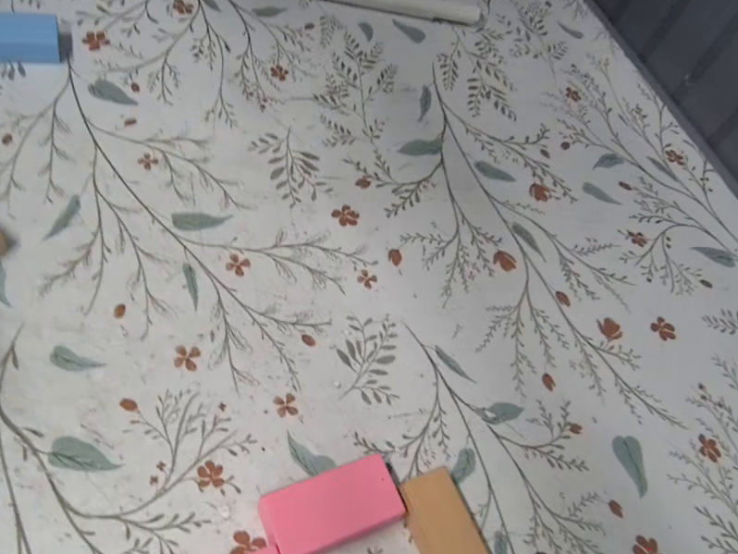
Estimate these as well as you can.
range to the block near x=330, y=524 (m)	0.271
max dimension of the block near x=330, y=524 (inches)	2.5
